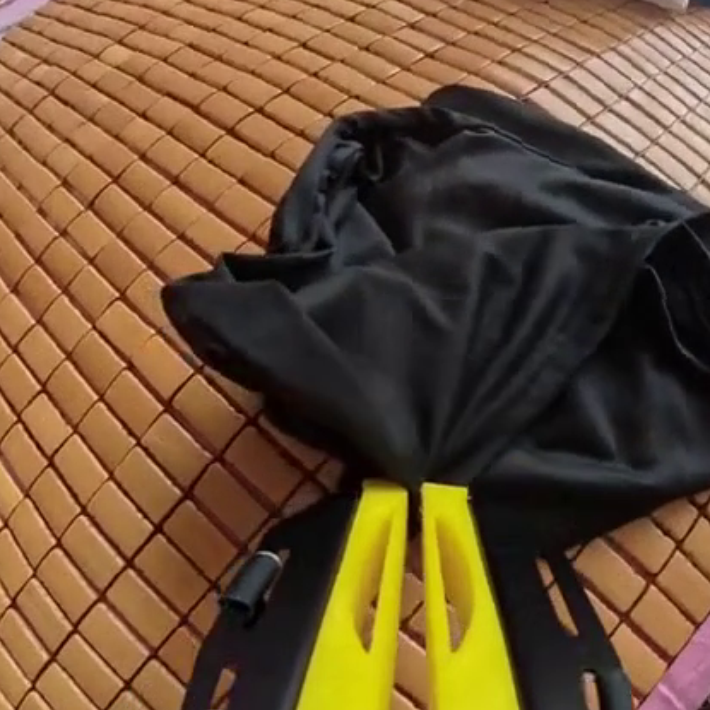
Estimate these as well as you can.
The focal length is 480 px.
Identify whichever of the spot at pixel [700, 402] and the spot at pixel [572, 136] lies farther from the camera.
For the spot at pixel [700, 402] versus the spot at pixel [572, 136], the deeper object is the spot at pixel [572, 136].
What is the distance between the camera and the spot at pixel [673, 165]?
The distance from the camera to the spot at pixel [673, 165] is 29.0 centimetres.
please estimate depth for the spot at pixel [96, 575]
The estimated depth of the spot at pixel [96, 575] from the camera is 22.1 centimetres.
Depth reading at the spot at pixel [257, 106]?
The camera is separated from the spot at pixel [257, 106] by 32.8 centimetres.
